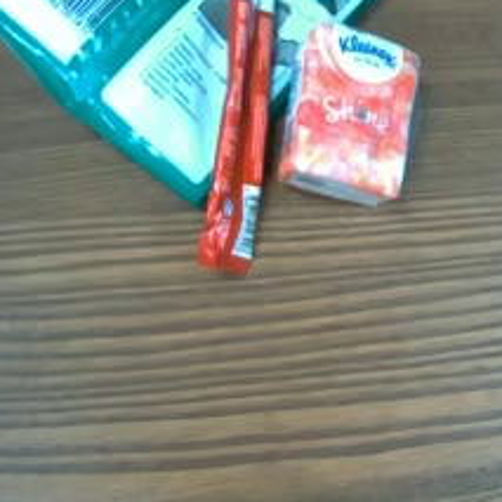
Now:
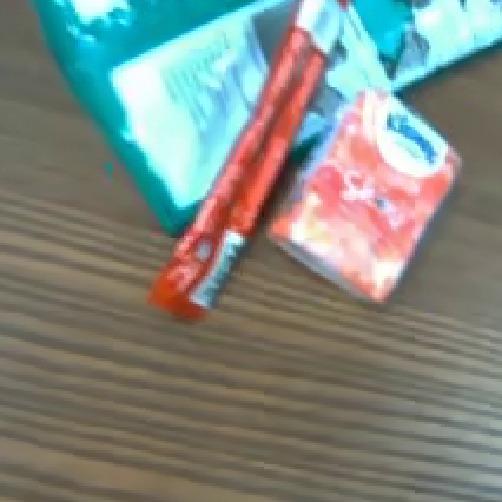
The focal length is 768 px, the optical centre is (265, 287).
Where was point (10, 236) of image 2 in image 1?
[68, 256]
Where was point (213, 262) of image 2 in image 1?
[240, 215]
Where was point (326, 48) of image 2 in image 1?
[269, 8]
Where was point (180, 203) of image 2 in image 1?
[196, 179]
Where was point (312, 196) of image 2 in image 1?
[301, 130]
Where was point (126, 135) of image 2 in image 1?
[132, 139]
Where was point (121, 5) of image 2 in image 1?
[89, 37]
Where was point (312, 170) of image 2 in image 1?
[294, 110]
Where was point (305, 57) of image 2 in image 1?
[253, 21]
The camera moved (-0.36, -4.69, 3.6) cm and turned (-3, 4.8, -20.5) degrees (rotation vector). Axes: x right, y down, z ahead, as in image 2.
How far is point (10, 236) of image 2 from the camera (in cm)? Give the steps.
In image 1: (68, 256)
Lens distortion: small
With the camera's turn undone = (68, 256) rotated by (3, -4.8, 20.5) degrees = (29, 134)
Shift in y = 134 - 236 = -102 px
Pixels from centre = 134 - 287 = -153 px
Depth = (focal length * move down - pixels from centre * move ahead) / shift = (768 * (-4.69) - (-153) * 3.6) / (-102) = (-3601.92 - (-550.8)) / (-102) = -3051.12 / (-102) = 29.9 cm
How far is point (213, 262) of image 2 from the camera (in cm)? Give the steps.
In image 1: (240, 215)
Lens distortion: small
With the camera's turn undone = (240, 215) rotated by (3, -4.8, 20.5) degrees = (211, 159)
Shift in y = 159 - 262 = -103 px
Pixels from centre = 159 - 287 = -128 px
Depth = (focal length * move down - pixels from centre * move ahead) / shift = (768 * (-4.69) - (-128) * 3.6) / (-103) = (-3601.92 - (-460.8)) / (-103) = -3141.12 / (-103) = 30.5 cm
